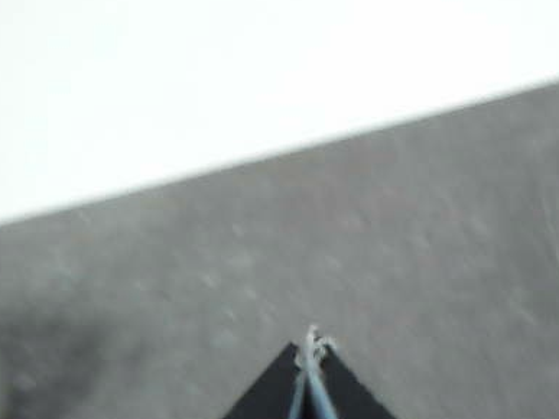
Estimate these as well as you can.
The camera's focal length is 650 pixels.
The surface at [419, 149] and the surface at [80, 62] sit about 387 mm from each other.
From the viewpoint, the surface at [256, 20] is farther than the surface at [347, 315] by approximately 268 mm.
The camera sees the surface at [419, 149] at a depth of 670 mm.
